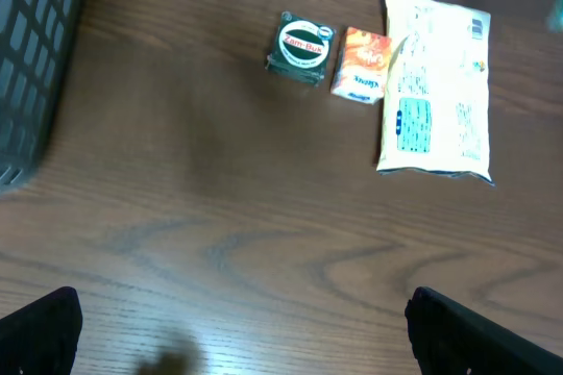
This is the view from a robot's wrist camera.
Before approaching the packet located at [437, 90], how far must I move horizontally and vertically to be lined up?

Right: 21.2 centimeters and up: 0.8 centimeters.

Before approaching the barcode located at [475, 27], how far must I move horizontally and vertically to be lined up?

Right: 26.4 centimeters and up: 6.9 centimeters.

